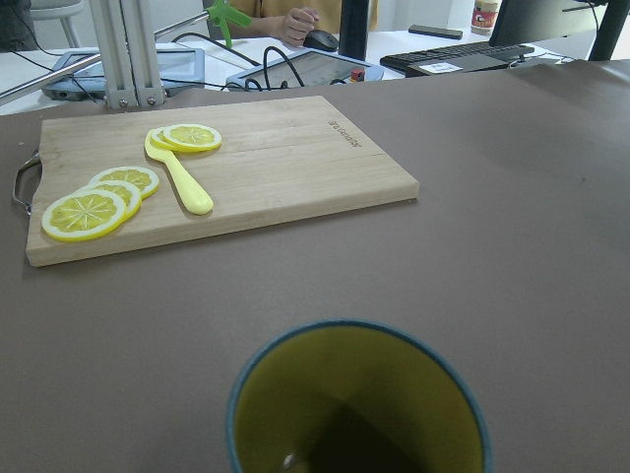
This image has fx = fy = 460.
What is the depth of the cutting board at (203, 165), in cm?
43.8
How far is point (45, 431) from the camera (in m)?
0.233
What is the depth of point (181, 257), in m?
0.348
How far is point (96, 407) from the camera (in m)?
0.246
